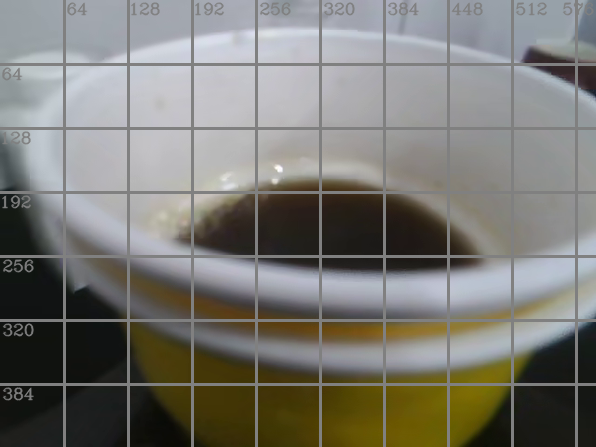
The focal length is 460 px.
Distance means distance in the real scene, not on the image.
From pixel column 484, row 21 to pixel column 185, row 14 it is 0.323 metres.
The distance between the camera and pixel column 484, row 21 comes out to 0.490 metres.
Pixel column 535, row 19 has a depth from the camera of 0.535 metres.
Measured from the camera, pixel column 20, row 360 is 0.228 metres away.
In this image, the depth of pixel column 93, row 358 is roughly 0.228 metres.
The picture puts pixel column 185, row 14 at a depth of 0.341 metres.
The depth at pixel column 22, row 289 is 0.268 metres.
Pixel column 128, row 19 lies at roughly 0.322 metres from the camera.
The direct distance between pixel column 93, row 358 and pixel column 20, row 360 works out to 0.036 metres.
